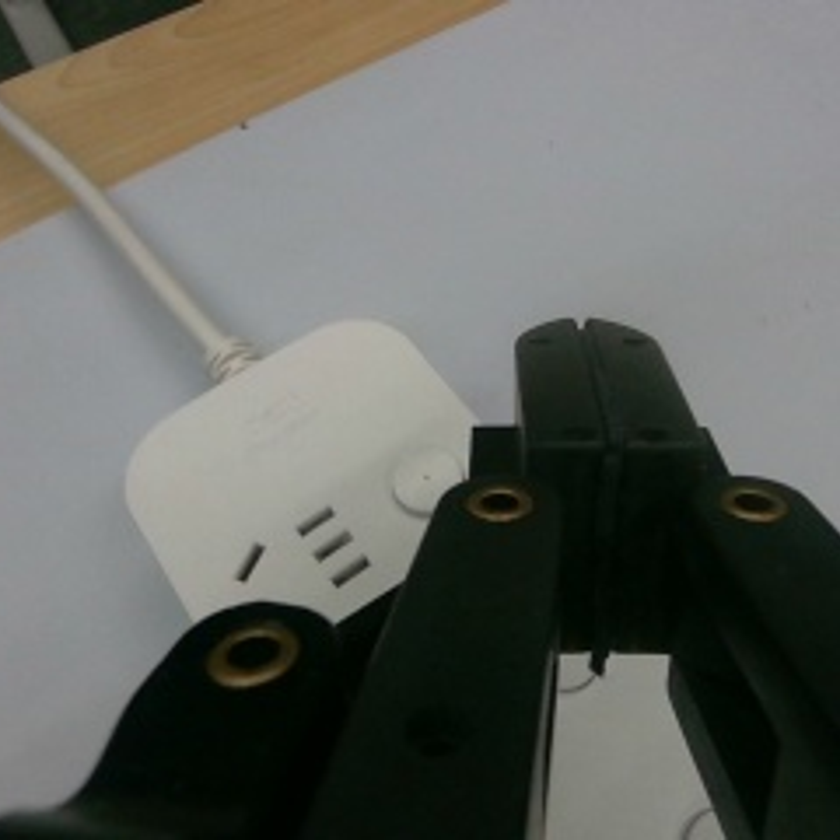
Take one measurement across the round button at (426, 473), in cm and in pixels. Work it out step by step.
Actual size ≈ 1.3 cm
Edge pixels: (399, 501), (446, 454)
Apparent size = √((446 − 399)² + (501 − 454)²) = 66 px
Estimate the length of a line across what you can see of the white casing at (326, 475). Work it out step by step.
Actual size ≈ 6.6 cm
Edge pixels: (167, 568), (457, 399)
Apparent size = √((457 − 167)² + (568 − 399)²) = 336 px
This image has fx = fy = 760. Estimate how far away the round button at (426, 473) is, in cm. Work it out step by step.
Distance from the camera = focal length × actual size ÷ apparent size = 760 × 1.3 ÷ 66 = 15.0 cm
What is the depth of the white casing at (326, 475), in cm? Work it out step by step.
Distance from the camera = focal length × actual size ÷ apparent size = 760 × 6.6 ÷ 336 = 14.9 cm
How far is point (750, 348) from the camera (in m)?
0.21
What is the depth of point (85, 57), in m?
0.29
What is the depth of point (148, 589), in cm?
17.3
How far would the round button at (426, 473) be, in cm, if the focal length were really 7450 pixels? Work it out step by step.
Distance from the camera = focal length × actual size ÷ apparent size = 7450 × 1.3 ÷ 66 = 146.7 cm
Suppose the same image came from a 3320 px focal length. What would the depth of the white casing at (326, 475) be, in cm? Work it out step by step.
Distance from the camera = focal length × actual size ÷ apparent size = 3320 × 6.6 ÷ 336 = 65.2 cm
